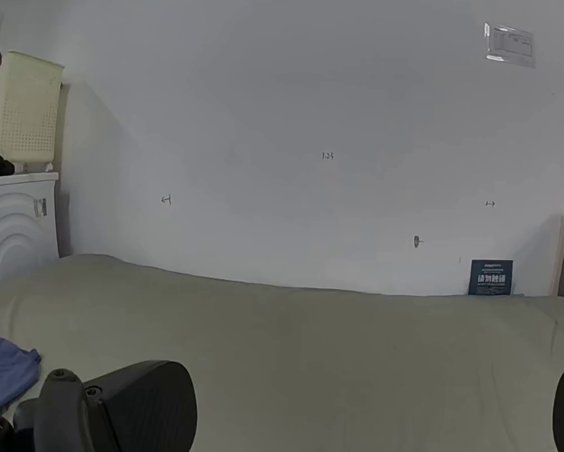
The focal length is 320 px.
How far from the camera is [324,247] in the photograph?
3.755 ft

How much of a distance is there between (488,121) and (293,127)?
711mm

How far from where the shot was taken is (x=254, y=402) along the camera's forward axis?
1.729ft

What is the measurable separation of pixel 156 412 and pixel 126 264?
1.361 meters

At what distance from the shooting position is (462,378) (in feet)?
1.735

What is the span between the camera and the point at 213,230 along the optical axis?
1241 mm

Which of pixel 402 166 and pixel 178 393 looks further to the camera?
pixel 402 166

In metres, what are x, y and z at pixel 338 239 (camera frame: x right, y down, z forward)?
(0.197, 0.050, 1.130)

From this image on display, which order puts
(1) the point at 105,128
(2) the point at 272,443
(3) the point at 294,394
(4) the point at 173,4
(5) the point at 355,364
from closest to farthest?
(2) the point at 272,443
(3) the point at 294,394
(5) the point at 355,364
(4) the point at 173,4
(1) the point at 105,128

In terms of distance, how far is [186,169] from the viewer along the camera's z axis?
4.055 feet

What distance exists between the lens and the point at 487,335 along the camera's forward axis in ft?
2.220

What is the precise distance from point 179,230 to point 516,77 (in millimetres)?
1441

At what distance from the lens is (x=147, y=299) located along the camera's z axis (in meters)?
0.944

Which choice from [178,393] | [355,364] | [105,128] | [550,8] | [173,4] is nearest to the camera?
[178,393]

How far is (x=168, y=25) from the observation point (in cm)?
118.3

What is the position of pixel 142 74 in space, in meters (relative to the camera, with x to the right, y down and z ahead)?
(-0.638, -0.617, 1.238)

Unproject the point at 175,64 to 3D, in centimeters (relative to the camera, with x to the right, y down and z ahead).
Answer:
(-47.6, -63.5, 119.5)

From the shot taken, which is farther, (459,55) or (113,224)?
(113,224)

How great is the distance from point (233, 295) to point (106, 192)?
80.7cm

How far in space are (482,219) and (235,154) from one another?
939 millimetres

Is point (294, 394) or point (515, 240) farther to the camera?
point (515, 240)

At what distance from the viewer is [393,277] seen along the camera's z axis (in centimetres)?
110.0

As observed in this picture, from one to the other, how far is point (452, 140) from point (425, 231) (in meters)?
0.344
